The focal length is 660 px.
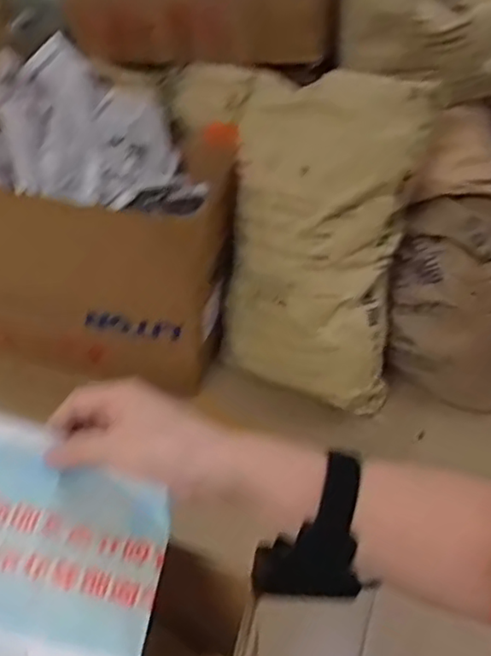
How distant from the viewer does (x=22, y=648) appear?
1.187ft

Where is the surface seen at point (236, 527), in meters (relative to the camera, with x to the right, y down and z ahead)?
(-0.007, 0.143, 0.466)

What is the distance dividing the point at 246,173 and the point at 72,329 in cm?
55.8

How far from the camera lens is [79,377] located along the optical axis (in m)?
1.700

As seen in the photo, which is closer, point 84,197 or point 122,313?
point 122,313

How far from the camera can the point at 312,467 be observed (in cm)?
40.4

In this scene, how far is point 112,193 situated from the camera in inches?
67.93

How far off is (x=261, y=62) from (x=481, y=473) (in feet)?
3.892

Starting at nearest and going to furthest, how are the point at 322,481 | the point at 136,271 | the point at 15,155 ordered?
the point at 322,481 → the point at 136,271 → the point at 15,155

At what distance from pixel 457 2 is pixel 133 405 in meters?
1.491

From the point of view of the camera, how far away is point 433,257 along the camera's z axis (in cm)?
160.7

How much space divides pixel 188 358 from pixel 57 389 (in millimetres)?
418

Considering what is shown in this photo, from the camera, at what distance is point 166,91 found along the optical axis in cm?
175.2

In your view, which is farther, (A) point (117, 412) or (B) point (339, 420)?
(B) point (339, 420)

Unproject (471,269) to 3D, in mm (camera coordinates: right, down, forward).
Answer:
(539, -136, 1628)

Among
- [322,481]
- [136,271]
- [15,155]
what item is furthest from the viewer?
[15,155]

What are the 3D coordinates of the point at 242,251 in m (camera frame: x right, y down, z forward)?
(-0.007, -0.178, 1.567)

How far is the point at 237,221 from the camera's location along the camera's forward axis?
1.606m

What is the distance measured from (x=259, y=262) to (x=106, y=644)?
48.96 inches

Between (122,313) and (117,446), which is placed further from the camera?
(122,313)

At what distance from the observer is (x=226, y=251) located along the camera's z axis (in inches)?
60.19

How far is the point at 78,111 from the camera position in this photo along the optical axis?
65.01 inches

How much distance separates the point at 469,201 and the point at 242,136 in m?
0.565
